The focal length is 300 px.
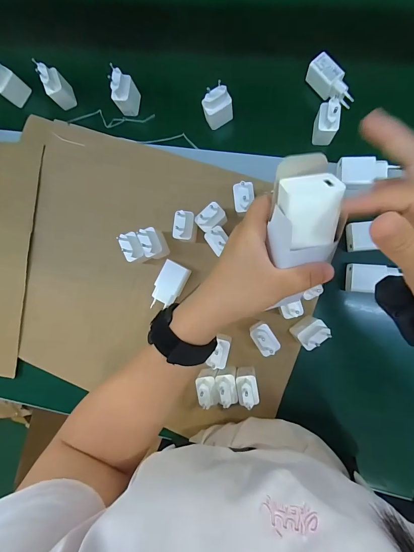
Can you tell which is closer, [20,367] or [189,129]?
[20,367]

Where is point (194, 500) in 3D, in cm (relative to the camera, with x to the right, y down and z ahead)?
(-0.8, 13.8, 18.3)

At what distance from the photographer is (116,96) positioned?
0.444m

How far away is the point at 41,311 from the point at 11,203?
8.59 inches

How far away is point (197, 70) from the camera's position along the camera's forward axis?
53.8 centimetres

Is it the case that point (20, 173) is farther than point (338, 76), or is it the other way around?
point (20, 173)

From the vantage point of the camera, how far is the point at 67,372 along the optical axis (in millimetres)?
575

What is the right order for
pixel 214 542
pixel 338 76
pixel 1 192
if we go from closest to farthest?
pixel 214 542, pixel 338 76, pixel 1 192

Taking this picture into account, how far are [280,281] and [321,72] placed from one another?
0.361m

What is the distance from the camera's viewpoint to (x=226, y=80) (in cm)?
54.8

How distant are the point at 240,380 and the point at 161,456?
179 mm

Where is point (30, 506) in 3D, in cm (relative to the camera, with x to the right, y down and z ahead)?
(-11.7, 15.3, 19.7)

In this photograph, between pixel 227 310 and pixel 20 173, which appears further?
pixel 20 173

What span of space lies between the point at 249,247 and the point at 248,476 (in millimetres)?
170

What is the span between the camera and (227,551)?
0.162 m

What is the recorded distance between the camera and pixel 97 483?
0.250 metres

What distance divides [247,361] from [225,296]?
0.819ft

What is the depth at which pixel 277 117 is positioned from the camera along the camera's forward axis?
0.570 meters

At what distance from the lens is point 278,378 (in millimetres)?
441

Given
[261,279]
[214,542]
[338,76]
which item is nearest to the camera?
[214,542]

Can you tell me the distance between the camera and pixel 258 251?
228 millimetres

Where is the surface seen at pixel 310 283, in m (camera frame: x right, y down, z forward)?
(0.080, 0.006, 0.229)

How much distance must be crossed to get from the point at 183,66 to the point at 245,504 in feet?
2.056
